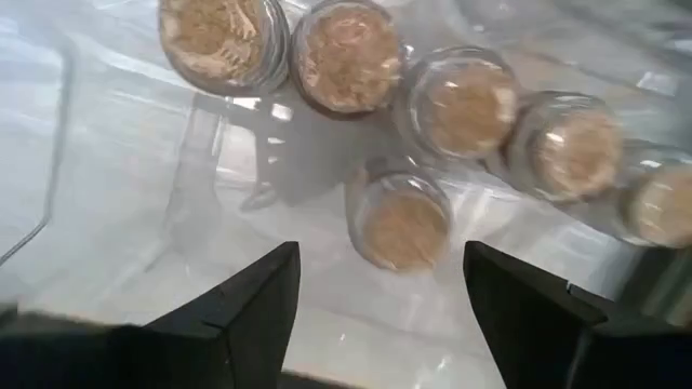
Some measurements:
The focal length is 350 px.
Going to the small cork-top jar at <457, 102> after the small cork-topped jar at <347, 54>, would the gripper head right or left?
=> right
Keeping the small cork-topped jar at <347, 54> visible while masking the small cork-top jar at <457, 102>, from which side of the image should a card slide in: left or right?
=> right
